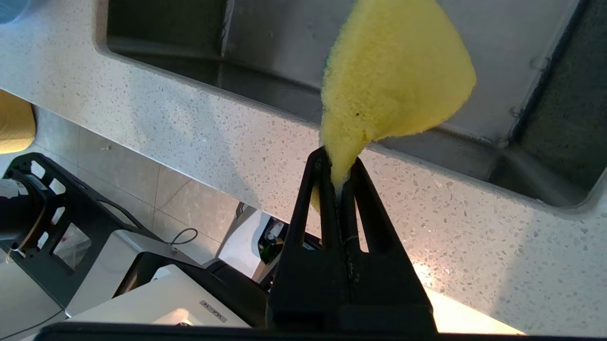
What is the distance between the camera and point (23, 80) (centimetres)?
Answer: Its depth is about 41.9 cm.
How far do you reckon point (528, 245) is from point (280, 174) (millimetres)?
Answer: Estimated: 214 mm.
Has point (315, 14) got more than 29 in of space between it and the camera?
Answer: no
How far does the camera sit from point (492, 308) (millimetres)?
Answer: Point (492, 308) sits about 249 mm away.
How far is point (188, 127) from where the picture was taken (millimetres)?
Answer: Estimated at 324 mm.
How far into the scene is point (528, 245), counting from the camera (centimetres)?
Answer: 23.0 cm, roughly.
